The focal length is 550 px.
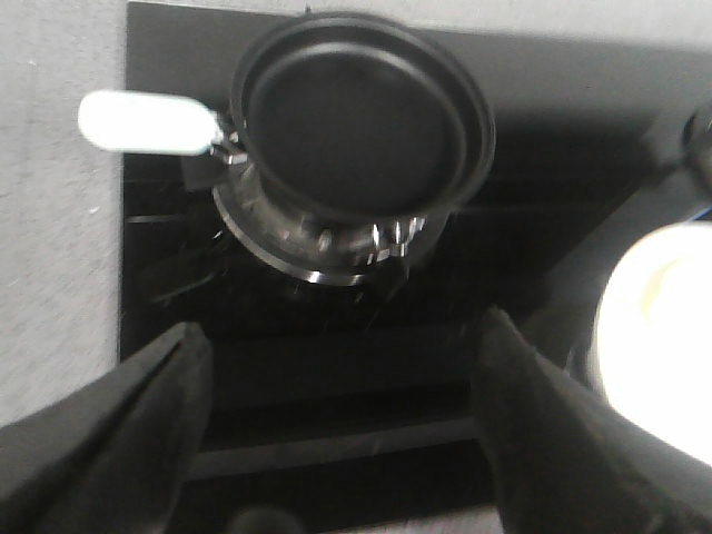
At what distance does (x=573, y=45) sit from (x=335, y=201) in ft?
1.23

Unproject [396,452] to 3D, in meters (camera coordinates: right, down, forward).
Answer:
(0.024, 0.126, 0.333)

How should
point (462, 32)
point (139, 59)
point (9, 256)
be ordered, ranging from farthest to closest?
point (462, 32) > point (139, 59) > point (9, 256)

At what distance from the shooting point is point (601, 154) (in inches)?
19.09

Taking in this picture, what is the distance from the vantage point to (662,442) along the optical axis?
0.245 feet

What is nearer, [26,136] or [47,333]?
[47,333]

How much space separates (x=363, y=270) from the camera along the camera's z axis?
0.38 meters

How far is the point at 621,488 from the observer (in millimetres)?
69

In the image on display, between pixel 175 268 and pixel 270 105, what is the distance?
122mm

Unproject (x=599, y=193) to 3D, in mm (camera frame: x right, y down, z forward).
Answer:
(203, -43, 462)

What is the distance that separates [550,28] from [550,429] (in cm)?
56.6

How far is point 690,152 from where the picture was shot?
0.51m

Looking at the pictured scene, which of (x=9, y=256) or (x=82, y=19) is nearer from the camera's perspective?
(x=9, y=256)

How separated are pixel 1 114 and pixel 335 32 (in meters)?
0.24

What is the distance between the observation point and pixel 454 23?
535 millimetres

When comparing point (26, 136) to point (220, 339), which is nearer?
point (220, 339)

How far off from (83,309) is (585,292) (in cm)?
34.6

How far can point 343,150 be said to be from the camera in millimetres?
341

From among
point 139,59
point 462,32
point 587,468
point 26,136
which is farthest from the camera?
point 462,32

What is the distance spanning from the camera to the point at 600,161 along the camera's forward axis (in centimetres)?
48.0

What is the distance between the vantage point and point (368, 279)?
0.38 m

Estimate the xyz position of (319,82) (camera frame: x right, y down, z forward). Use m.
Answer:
(-0.025, -0.108, 0.366)

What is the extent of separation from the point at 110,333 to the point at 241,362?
80 mm
